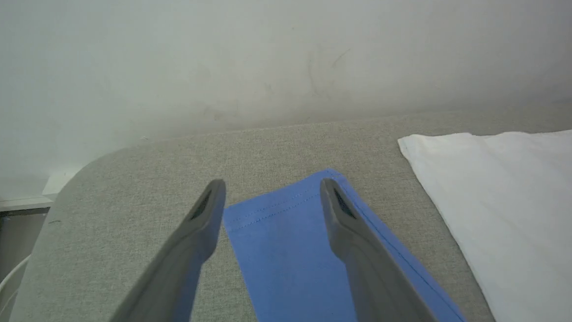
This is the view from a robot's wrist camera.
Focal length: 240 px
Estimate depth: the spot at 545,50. 30.3 cm
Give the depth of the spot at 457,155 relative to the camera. 23.4 cm
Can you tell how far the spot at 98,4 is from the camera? 21.3 cm
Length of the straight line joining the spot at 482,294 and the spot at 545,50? 35.1 cm
